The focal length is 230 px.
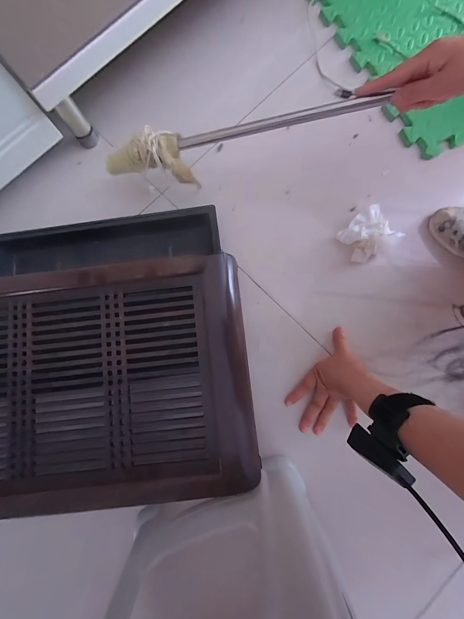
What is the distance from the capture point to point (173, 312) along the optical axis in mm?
345

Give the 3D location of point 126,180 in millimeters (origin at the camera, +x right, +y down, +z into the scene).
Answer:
(-218, -266, 478)

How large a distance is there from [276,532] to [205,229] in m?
0.463

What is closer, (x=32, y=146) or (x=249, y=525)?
(x=249, y=525)

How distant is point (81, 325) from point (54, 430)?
0.152 m

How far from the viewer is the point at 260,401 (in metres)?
0.422

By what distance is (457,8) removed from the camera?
1.600 ft

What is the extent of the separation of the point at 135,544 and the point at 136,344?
0.281 m

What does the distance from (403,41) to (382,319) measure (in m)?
0.577

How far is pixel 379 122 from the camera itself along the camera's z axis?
0.453m

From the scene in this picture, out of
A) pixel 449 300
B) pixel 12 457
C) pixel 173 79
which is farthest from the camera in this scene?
pixel 173 79

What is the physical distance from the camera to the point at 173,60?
47.4 centimetres

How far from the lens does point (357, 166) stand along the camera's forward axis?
484mm

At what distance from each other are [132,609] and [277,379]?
0.321 meters

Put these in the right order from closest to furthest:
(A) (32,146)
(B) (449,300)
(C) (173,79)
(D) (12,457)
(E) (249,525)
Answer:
(E) (249,525) < (D) (12,457) < (A) (32,146) < (B) (449,300) < (C) (173,79)

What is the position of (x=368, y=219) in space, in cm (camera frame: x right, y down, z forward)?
(25.5, -16.7, 43.1)

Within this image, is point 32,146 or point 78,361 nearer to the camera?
point 78,361

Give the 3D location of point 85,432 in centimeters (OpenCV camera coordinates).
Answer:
(-21.1, 17.7, 33.3)

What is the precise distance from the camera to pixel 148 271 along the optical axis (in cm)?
35.0

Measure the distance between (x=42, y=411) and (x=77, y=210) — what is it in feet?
1.218

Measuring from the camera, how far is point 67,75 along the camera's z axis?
0.359 meters

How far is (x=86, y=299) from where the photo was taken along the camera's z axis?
350 millimetres
